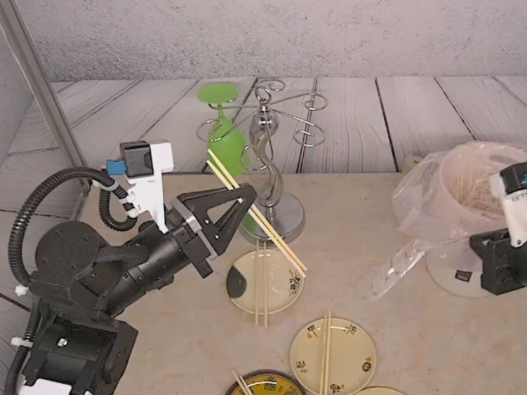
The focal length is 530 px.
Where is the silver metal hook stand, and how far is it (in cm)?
(268, 99), 91.0 cm
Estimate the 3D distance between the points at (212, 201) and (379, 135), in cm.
70.8
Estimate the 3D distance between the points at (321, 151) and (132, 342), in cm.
76.8
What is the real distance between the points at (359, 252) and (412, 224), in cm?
22.2
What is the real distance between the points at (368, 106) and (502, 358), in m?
0.567
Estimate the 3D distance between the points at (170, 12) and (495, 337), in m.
0.843
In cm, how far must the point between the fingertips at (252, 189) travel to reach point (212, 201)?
5.2
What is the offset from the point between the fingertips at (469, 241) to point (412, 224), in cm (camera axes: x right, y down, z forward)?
-3.8, -1.9, 19.1
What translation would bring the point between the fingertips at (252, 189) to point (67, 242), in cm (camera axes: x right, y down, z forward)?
-15.0, 5.2, -12.3
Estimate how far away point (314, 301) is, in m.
1.022
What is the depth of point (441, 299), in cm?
102.9
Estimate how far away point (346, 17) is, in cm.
98.6
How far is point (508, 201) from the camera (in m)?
0.611
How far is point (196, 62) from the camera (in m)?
1.057
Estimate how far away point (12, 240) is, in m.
0.421
